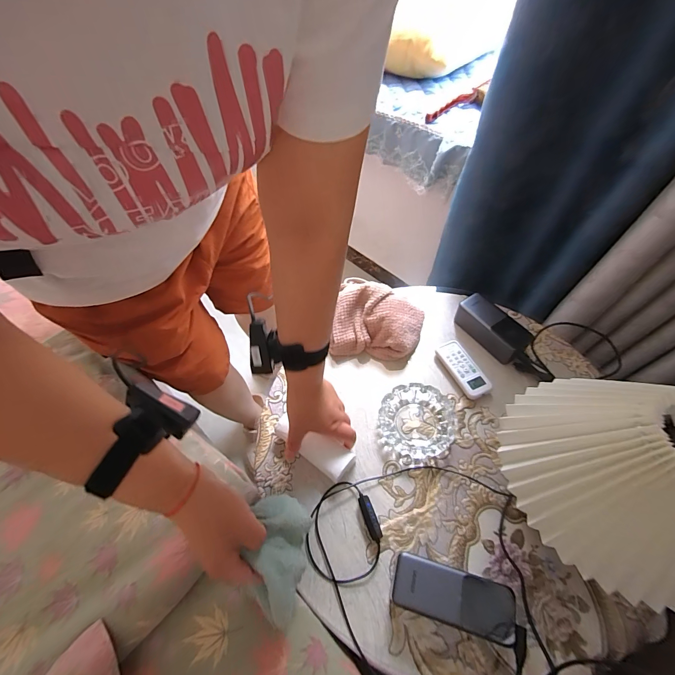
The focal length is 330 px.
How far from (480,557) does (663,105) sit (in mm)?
649

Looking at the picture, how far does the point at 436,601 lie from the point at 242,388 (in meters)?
0.614

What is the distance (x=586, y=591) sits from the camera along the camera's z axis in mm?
403

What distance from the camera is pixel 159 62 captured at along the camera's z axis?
153 millimetres

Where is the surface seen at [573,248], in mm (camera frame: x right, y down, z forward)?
(448, -170, 624)

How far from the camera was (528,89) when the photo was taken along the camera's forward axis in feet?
1.624

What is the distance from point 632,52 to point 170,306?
2.451ft

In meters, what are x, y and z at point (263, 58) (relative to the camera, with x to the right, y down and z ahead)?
(-0.040, -0.150, 0.177)

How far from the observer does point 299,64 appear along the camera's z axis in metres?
0.191

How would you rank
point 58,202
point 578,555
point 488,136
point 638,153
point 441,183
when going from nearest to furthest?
point 58,202, point 578,555, point 638,153, point 488,136, point 441,183

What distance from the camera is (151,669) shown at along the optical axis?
36.1cm

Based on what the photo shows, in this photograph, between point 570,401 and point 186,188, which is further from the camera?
point 570,401

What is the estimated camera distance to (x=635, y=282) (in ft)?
1.863

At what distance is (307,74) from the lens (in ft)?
0.647

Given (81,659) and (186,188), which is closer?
(186,188)

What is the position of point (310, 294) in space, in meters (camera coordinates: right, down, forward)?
(-0.027, -0.042, 0.327)

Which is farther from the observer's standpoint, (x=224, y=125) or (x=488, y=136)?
(x=488, y=136)

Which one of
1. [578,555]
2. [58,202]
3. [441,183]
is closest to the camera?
[58,202]

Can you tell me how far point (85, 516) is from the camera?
1.359ft

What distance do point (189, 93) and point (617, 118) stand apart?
63.6 centimetres

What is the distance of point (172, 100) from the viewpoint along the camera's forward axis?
16.8 centimetres

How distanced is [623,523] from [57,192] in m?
0.468

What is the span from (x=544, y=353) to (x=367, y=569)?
18.41 inches
